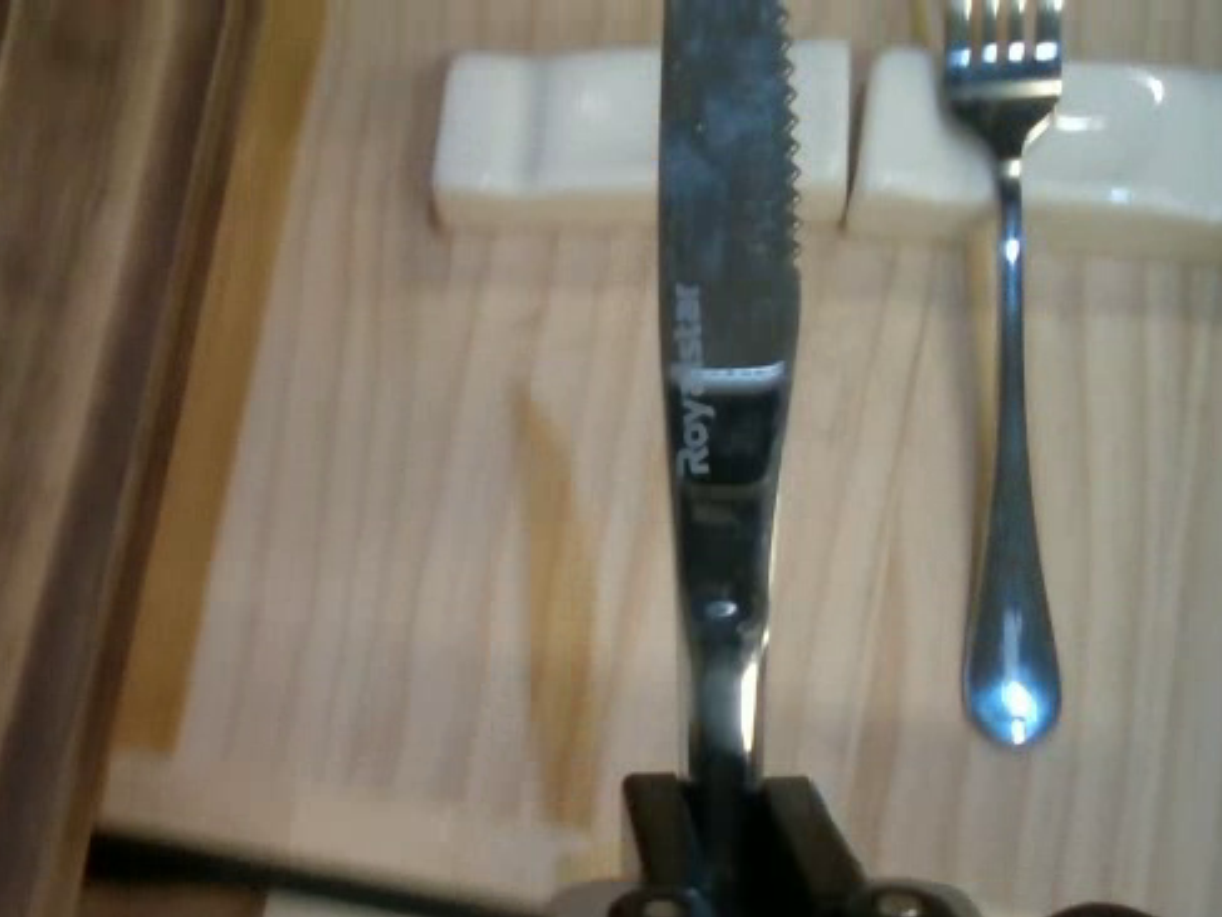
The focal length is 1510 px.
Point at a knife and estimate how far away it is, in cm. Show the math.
Pixel: (727, 186)
Edge pixels: (669, 444), (780, 444)
Size in the image = 780 - 669 = 111 px
Real size ~ 1.2 cm
Depth = focal length * real size / size in the image = 1510 * 1.2 / 111 = 16.3 cm
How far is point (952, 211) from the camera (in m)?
0.37
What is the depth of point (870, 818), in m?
0.36
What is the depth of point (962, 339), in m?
0.38
